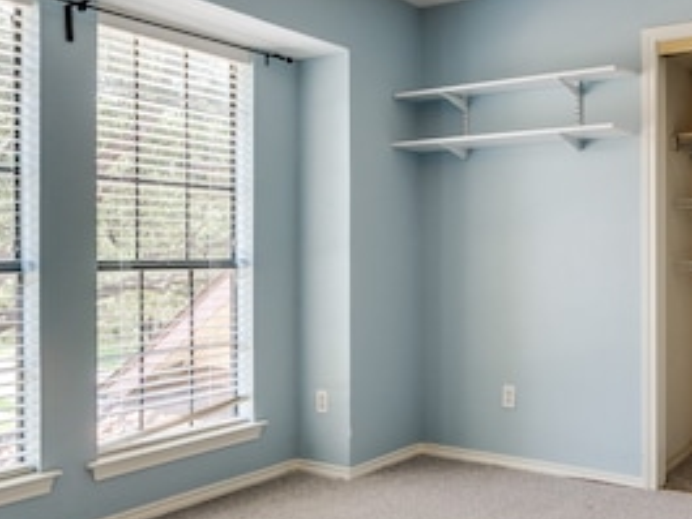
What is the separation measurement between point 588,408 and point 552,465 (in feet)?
1.26

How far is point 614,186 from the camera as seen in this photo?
3717mm

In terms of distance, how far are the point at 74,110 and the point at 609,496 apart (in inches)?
112

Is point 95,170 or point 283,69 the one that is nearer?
point 95,170

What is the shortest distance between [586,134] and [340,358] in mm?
1676

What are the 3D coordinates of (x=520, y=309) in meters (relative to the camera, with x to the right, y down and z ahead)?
(0.94, 0.26, 4.07)

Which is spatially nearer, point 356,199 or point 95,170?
point 95,170

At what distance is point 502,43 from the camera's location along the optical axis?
13.6 feet

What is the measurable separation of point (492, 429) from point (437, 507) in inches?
32.4

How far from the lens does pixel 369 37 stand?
4.18m

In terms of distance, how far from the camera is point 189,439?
3739mm

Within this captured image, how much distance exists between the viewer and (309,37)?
12.8ft

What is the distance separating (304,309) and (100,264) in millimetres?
1149

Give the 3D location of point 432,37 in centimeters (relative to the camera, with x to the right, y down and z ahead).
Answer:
(51, -126, 448)

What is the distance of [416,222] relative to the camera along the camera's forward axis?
14.7 feet

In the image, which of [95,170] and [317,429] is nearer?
[95,170]

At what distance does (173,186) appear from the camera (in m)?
3.77

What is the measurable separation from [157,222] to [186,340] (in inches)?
22.0

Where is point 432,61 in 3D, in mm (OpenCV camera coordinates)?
(514, -1126, 4478)

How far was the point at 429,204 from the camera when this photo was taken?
4487 millimetres

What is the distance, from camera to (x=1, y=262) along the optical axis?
318 cm
